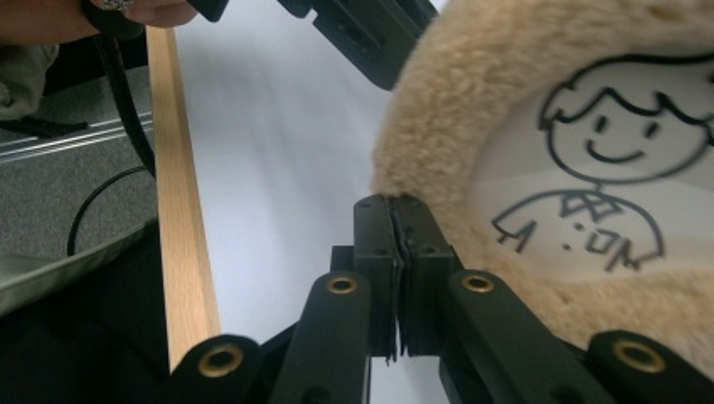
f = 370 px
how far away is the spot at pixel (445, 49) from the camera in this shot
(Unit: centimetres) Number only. 9.9
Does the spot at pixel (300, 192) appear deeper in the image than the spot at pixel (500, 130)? yes
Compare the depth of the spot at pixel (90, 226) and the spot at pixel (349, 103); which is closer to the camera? spot at pixel (349, 103)
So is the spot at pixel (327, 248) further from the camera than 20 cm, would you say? no
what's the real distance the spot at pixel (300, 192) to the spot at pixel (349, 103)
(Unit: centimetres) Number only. 6.5
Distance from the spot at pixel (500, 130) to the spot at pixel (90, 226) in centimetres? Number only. 102.3
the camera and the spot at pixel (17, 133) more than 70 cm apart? yes
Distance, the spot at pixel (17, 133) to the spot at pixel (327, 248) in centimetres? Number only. 126.2
